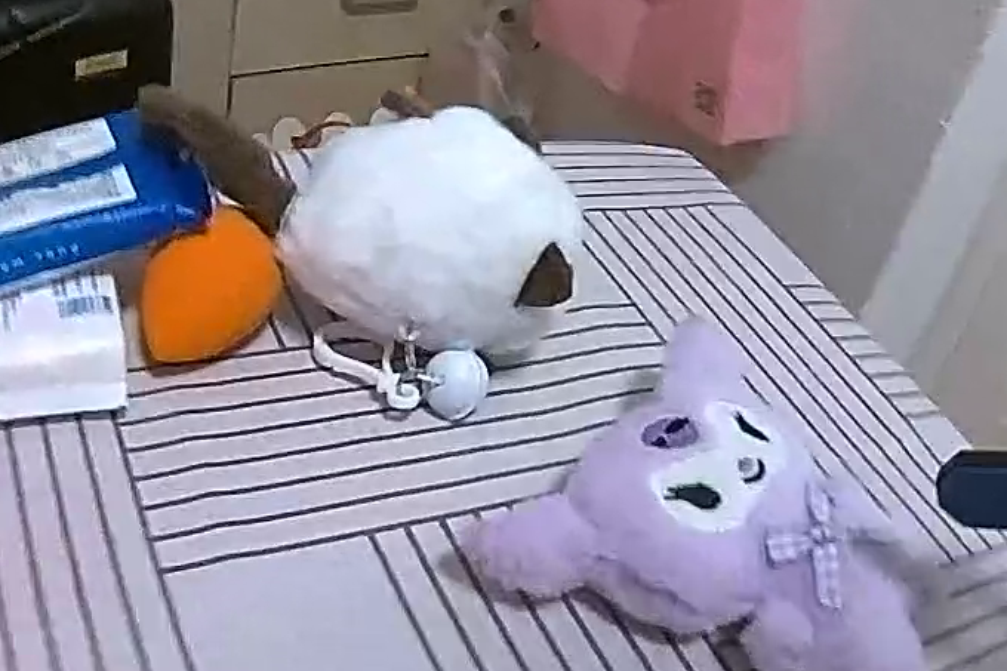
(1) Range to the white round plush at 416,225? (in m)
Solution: It's 0.283 meters away.
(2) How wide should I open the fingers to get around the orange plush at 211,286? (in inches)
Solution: 1.7 inches
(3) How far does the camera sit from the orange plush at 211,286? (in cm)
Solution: I'd say 28.9 centimeters.
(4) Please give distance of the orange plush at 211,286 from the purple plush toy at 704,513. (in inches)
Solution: Approximately 5.7 inches.
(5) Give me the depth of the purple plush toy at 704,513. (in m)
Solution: About 0.259 meters.
